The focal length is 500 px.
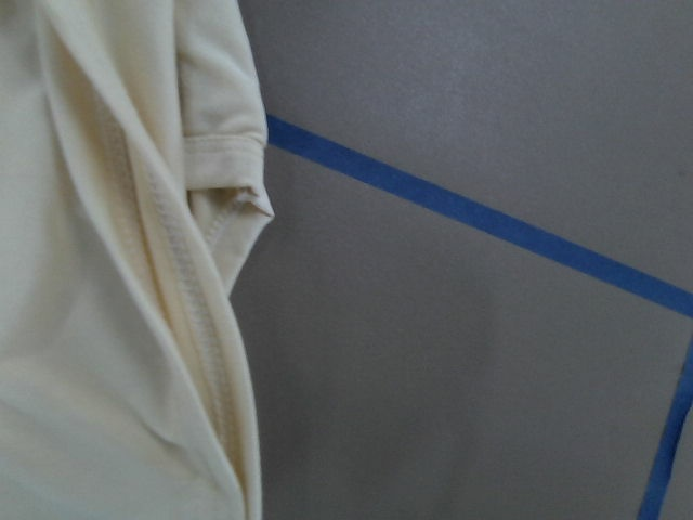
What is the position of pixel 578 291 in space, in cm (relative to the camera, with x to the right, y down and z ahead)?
(9.6, 1.4, 20.8)

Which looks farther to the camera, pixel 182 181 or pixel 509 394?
pixel 509 394

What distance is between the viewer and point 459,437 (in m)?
0.198

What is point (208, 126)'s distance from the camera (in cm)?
17.5

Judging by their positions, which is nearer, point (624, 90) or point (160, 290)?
point (160, 290)

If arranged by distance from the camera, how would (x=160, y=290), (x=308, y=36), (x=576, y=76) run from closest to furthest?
(x=160, y=290) < (x=308, y=36) < (x=576, y=76)

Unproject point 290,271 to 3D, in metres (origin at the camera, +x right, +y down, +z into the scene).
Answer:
(-0.021, 0.005, 0.187)

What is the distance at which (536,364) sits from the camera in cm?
20.4

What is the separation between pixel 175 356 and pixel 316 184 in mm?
79

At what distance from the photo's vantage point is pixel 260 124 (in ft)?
0.587

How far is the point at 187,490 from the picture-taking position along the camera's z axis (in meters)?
0.171

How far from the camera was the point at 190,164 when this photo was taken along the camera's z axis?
17.4 cm

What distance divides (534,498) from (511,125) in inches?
6.00

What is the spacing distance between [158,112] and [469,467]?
0.579 feet

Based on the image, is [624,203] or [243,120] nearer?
[243,120]

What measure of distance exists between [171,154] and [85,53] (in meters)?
0.042

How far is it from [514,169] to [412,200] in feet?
0.150

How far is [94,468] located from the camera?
16.7 centimetres

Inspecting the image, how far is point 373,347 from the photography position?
193 millimetres

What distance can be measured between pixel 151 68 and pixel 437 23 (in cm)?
11.1

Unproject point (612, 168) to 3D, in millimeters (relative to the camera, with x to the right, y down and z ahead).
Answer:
(112, -38, 212)

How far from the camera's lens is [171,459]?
0.171 meters

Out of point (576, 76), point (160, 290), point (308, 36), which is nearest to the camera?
point (160, 290)
